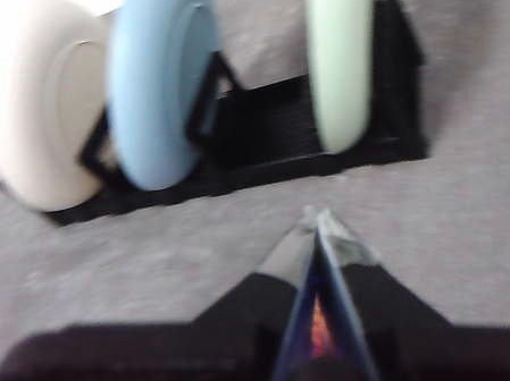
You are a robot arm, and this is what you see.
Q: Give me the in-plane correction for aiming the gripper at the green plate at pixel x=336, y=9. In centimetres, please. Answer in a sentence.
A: Centering the claw on the green plate at pixel x=336, y=9 means moving it 1.1 cm right and 3.1 cm up.
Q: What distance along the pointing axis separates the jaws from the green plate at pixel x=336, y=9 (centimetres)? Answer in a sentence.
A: The approach-axis offset between the TCP and the green plate at pixel x=336, y=9 is 16.6 cm.
